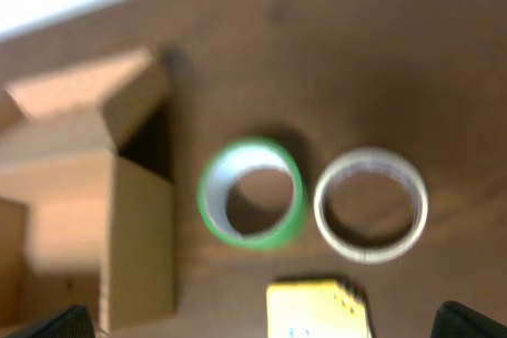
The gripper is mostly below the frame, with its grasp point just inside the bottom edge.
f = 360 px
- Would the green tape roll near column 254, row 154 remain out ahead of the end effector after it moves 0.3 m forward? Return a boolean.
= False
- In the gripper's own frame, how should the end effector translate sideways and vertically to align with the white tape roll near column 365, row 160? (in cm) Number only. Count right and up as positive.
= [9.1, -2.9]
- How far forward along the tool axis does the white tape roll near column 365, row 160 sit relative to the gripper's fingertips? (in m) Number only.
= 0.228
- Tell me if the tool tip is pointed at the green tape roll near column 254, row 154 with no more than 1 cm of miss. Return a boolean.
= False
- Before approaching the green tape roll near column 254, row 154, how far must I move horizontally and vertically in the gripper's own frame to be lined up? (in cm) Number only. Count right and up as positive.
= [-0.6, -2.4]
